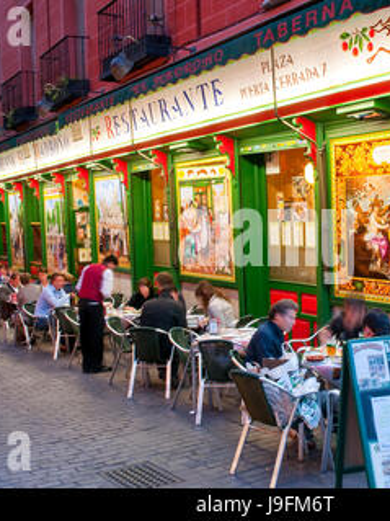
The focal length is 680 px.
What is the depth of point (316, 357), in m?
6.289
